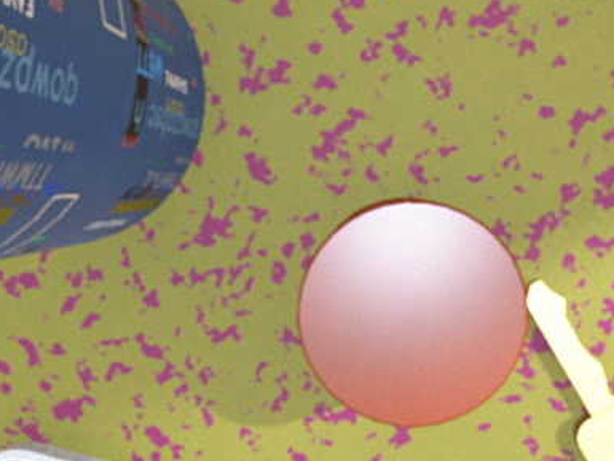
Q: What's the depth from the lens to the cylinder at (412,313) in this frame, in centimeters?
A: 11.7 centimeters.
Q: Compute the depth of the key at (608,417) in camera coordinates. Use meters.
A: 0.138 meters.
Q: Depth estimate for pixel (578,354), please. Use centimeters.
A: 13.9 centimeters.
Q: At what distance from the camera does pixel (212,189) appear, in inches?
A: 5.8 inches.
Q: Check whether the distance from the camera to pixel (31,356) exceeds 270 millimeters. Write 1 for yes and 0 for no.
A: 0
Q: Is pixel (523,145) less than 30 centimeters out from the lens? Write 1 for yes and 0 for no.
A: 1
